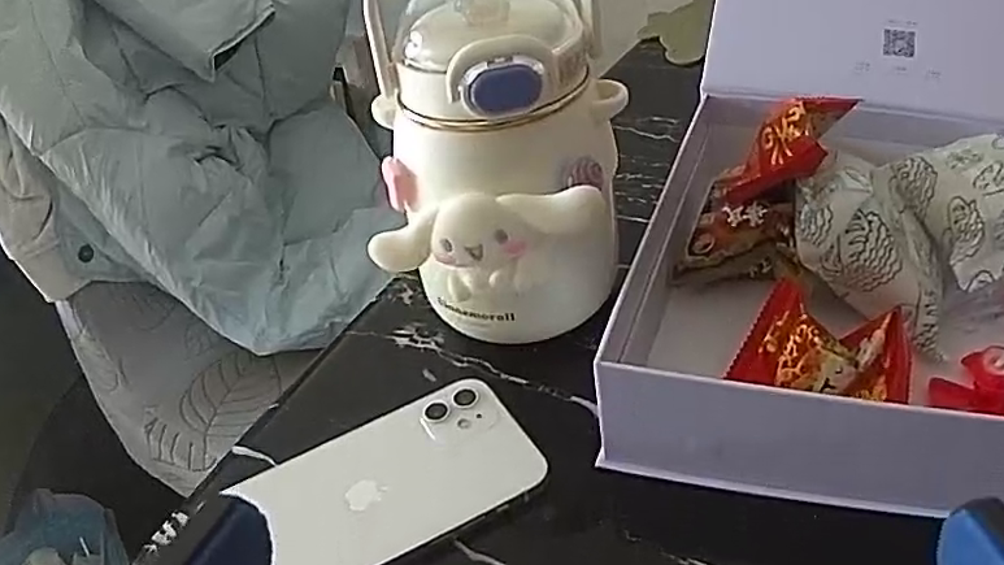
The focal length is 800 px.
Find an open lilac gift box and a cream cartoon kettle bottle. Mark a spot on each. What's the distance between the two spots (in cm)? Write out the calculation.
Open lilac gift box: at (870, 452), depth ≈ 27.5 cm
Cream cartoon kettle bottle: at (499, 155), depth ≈ 30.8 cm
Offset across the image ≈ 17.8 cm
Depth offset = 30.8 - 27.5 = 3.3 cm
Distance = sqrt(offset across the image^2 + depth offset^2) = sqrt(17.8^2 + 3.3^2) = 18.1 cm
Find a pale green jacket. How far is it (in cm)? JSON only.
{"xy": [140, 50], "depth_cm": 70.7}
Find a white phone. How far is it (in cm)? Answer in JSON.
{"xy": [387, 495], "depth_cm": 30.6}
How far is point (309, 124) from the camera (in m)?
0.937
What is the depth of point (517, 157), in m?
0.310
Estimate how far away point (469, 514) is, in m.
0.297
